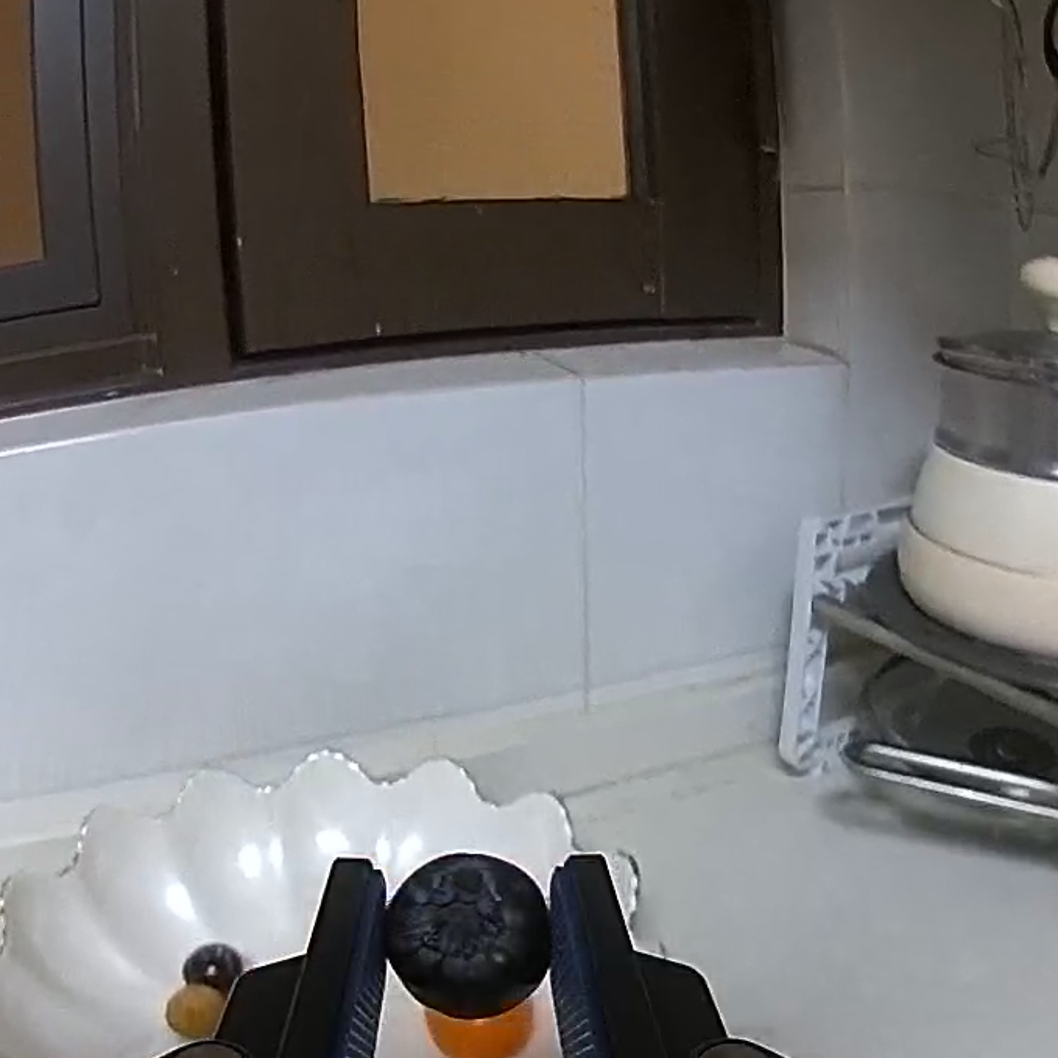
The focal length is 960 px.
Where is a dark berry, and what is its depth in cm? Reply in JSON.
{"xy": [465, 929], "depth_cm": 10.8}
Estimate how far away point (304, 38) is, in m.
0.447
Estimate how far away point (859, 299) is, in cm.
54.1
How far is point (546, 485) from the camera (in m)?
0.516
